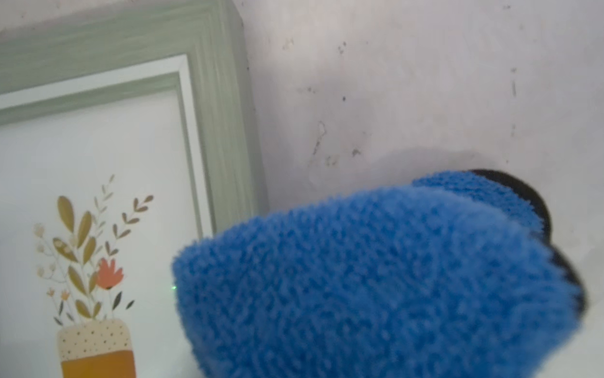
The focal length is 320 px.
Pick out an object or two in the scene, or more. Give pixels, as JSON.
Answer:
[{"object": "bunched blue cloth", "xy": [372, 323]}]

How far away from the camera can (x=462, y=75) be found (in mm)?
122

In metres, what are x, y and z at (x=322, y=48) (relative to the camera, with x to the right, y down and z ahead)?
(0.008, -0.050, 0.127)

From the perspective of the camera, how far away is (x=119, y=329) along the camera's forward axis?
0.128m

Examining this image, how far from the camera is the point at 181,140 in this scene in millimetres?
127

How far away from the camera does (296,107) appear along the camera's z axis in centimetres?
12.8

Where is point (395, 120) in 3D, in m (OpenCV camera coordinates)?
(0.035, -0.024, 0.124)

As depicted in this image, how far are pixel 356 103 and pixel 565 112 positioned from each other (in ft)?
0.244

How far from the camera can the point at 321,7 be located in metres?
0.128

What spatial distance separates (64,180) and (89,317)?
0.053 meters

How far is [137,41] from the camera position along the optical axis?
0.124 metres

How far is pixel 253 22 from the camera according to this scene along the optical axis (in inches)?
5.13

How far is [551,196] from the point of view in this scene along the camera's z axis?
117 millimetres

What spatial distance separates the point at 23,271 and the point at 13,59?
79 mm

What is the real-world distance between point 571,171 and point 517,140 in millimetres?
21
